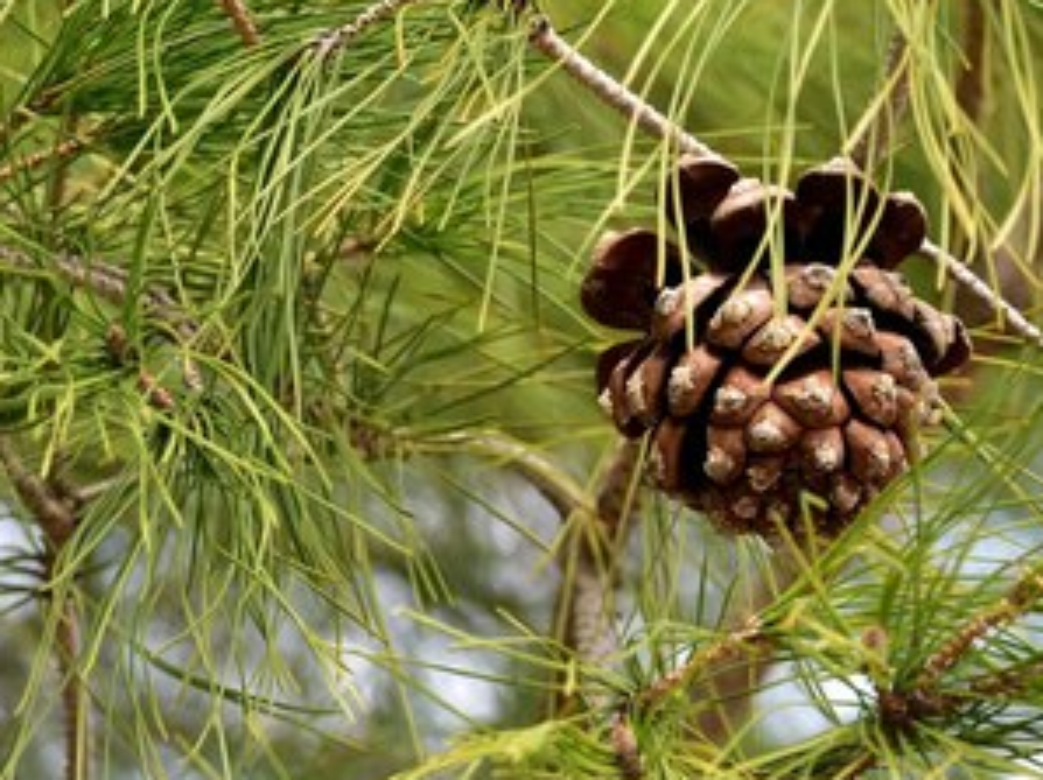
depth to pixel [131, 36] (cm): 106.3
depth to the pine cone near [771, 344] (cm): 99.1
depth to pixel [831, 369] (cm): 99.7
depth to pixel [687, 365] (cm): 99.4
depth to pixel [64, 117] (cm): 107.6
